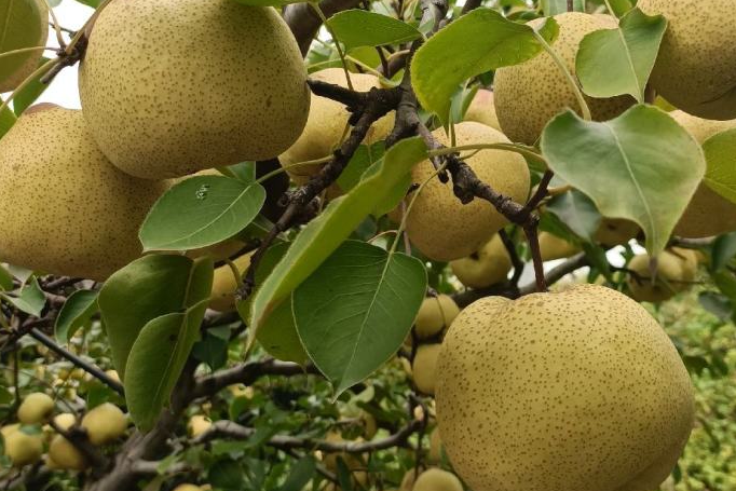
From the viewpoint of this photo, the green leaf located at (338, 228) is 0.434m away.
